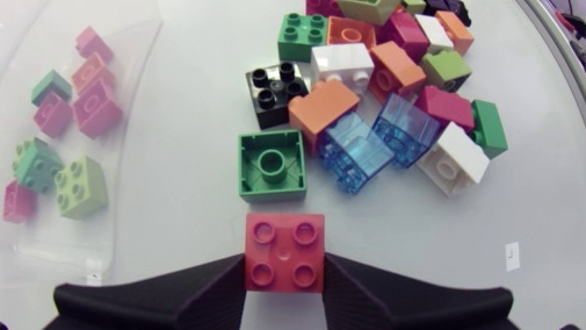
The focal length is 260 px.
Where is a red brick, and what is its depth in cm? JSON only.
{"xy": [284, 251], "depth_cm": 10.6}
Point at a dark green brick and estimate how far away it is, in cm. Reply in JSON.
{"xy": [272, 165], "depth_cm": 13.4}
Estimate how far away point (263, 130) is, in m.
0.152
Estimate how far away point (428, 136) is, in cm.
11.6
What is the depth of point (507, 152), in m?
0.142
